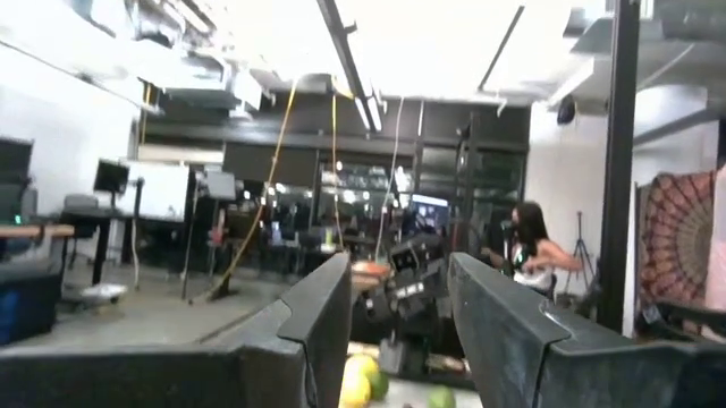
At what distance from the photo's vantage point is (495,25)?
10.446ft

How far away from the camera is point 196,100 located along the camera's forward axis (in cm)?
510.8

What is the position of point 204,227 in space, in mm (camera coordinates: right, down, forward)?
(-2070, 253, 4673)

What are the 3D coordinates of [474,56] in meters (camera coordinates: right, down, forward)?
(1.100, -1.544, 3.720)

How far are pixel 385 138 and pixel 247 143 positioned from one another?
187.5 centimetres

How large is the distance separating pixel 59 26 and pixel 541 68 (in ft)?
16.54

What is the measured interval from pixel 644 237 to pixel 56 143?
616.7cm

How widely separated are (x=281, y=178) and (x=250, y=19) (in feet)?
6.71

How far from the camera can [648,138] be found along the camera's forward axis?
3.64m

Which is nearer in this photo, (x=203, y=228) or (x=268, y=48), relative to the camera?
(x=268, y=48)

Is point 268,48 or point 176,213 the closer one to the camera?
point 268,48

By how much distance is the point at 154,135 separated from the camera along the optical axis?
5.14 meters

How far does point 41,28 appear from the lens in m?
3.77

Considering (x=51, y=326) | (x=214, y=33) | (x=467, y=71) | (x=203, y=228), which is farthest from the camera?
(x=203, y=228)

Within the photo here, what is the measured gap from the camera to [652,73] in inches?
134.51

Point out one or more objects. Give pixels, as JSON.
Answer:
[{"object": "person", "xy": [528, 249]}]

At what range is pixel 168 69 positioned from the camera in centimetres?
451.8

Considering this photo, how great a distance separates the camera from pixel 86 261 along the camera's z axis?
4.29m
